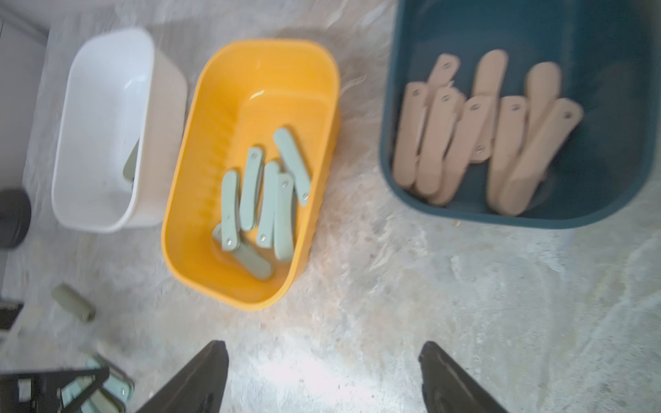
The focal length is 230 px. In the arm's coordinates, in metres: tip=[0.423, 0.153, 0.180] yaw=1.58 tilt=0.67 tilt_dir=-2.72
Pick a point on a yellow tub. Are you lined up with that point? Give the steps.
Yellow tub: at (267, 83)
Spot straight below the gripper: (367, 290)
Error right in the image ≈ -0.117 m
Error up in the image ≈ 0.232 m
Image right, in the arm's axes = (cos(yaw), sin(yaw)) = (cos(1.58), sin(1.58)) = (-0.009, 1.000)
Image up, in the arm's axes = (-sin(yaw), cos(yaw)) = (-1.000, -0.009)
Move = error right × image right + error up × image up = -0.117 × (-0.009, 1.000) + 0.232 × (-1.000, -0.009) = (-0.231, -0.119) m
Target = tip + move = (0.423, 0.153) + (-0.231, -0.119) = (0.192, 0.034) m
Distance to move = √((-0.231)² + (-0.119)²) = 0.260 m
Lined up (within 0.02 m)? 0.260 ≥ 0.02, so no
